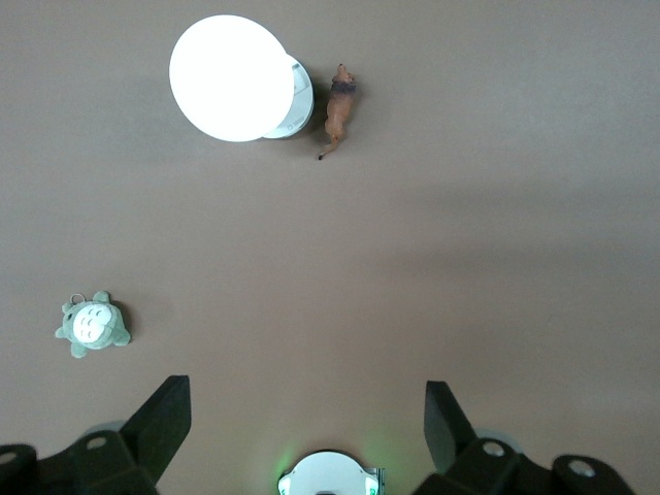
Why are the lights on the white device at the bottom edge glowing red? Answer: They aren't red; they're glowing green.
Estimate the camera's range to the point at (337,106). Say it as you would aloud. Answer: Fifty-four centimetres
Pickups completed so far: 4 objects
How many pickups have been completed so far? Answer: 4 objects
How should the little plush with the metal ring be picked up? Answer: Gently, around its soft body
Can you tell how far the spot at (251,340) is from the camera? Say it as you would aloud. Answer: Sixty-nine centimetres
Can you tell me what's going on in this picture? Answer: Black gripper parts frame a plain greyish surface holding a bright round lamp, a small brown animal figure, a plush keychain and a white device with green lights.
